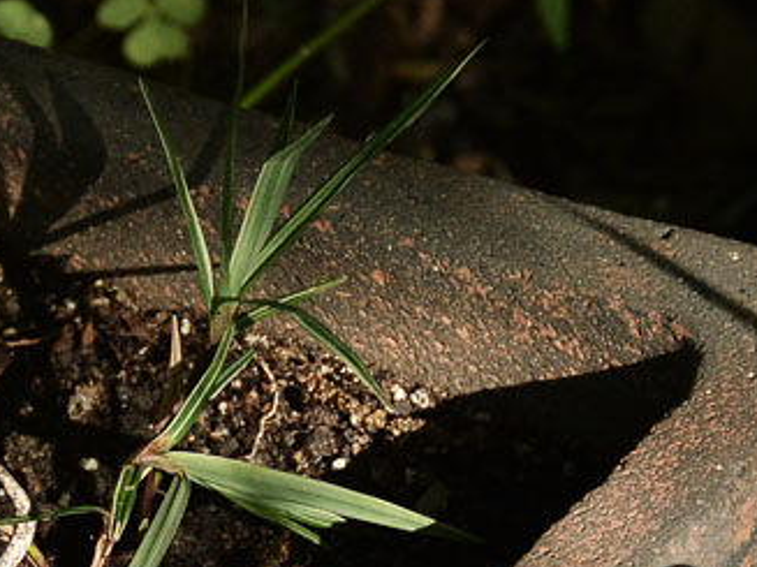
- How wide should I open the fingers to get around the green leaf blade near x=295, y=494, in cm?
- 0.9 cm
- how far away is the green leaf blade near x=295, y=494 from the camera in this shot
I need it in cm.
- 74.7 cm
